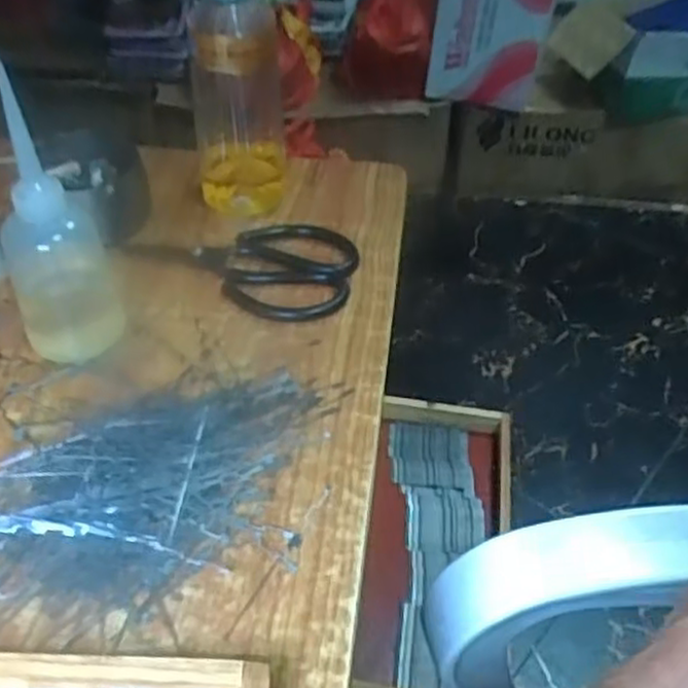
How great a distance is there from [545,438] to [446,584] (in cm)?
94.7

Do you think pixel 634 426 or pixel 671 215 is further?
pixel 671 215

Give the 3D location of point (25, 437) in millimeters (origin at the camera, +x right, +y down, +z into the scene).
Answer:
(-189, 55, 440)

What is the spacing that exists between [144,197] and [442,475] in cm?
67.6

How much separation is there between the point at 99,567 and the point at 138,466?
62mm

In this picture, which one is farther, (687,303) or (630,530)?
(687,303)

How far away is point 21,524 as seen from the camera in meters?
0.390

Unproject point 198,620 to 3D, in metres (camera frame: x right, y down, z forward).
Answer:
(-0.071, 0.134, 0.367)

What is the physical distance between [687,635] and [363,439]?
0.644 feet

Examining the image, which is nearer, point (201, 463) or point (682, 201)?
point (201, 463)

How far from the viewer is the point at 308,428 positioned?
0.458 metres

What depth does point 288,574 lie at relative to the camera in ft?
1.263

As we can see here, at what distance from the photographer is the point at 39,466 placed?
421mm

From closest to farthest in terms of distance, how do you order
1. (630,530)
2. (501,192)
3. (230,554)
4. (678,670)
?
(678,670)
(230,554)
(630,530)
(501,192)

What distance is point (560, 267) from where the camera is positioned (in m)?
1.815

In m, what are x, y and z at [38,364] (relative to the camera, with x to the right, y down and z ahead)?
(-0.201, 0.014, 0.490)

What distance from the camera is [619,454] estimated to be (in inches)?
55.02

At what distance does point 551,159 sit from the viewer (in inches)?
74.10

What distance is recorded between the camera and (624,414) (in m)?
1.475

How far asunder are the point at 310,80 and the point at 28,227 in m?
1.527

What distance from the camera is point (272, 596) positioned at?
0.375 m

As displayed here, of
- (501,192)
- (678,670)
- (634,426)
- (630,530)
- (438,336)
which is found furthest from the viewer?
(501,192)

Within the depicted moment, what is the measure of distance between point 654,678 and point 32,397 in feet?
1.202
